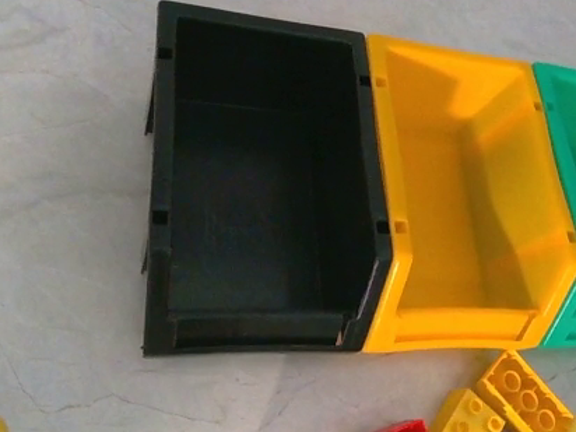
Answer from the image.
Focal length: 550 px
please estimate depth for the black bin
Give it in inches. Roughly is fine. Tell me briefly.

14 inches, roughly.

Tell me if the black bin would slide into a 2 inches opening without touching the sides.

No

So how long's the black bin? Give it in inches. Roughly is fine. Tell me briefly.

Around 7 inches, longest side.

